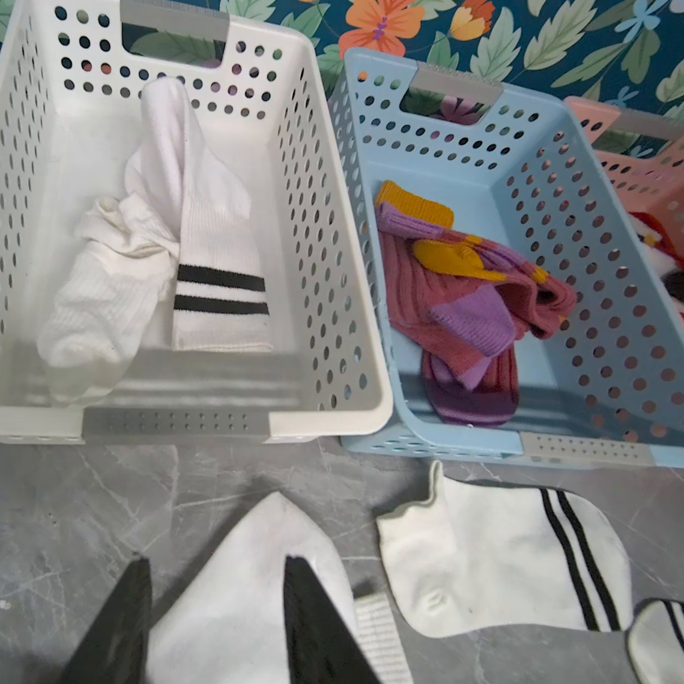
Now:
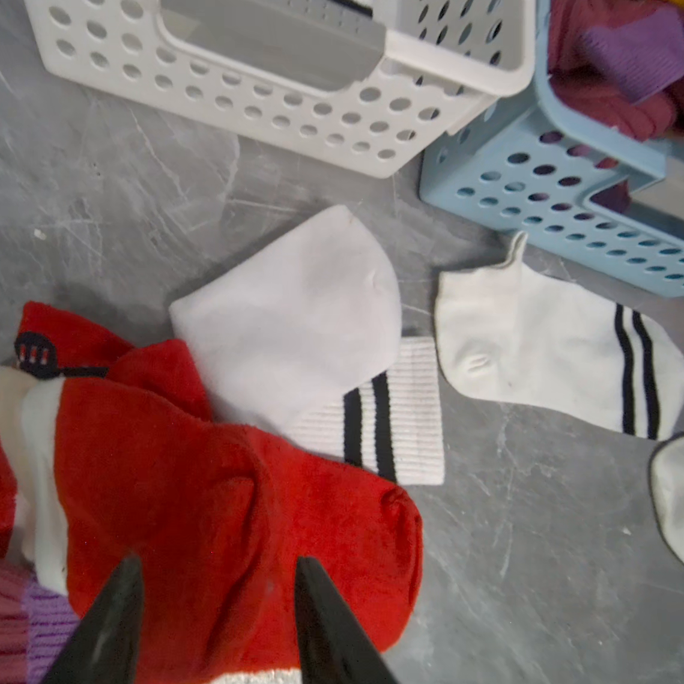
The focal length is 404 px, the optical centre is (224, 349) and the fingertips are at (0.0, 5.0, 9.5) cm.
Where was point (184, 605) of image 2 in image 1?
out of view
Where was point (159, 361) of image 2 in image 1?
out of view
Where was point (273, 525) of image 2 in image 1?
out of view
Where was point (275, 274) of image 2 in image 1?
[228, 578]
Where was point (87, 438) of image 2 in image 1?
out of view
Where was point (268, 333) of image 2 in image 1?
[230, 648]
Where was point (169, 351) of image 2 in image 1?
out of view
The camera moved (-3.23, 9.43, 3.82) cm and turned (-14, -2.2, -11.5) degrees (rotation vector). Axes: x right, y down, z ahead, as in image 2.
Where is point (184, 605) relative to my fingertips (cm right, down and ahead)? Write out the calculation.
In image 1: out of view, so can't triangulate
Depth by eye: about 11.5 cm
Right of the camera: about -1.1 cm
Down from the camera: about 6.8 cm
Offset = (right, down, depth) - fingertips = (-1.1, 6.8, 11.5) - (0.0, 5.0, 9.5) = (-1.1, 1.8, 2.0) cm
Is that point where the fingertips would close? no
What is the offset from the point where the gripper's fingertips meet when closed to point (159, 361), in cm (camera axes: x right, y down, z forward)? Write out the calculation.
In image 1: out of view, so can't triangulate
Depth by eye: about 15.7 cm
Right of the camera = (x - centre x) * depth / focal length = (159 - 224) * 15.7 / 404 = -2.5 cm
Down from the camera = (y - centre y) * depth / focal length = (361 - 349) * 15.7 / 404 = 0.5 cm
Offset = (right, down, depth) - fingertips = (-2.5, 0.5, 15.7) - (0.0, 5.0, 9.5) = (-2.5, -4.5, 6.2) cm
Is that point where the fingertips would close? no
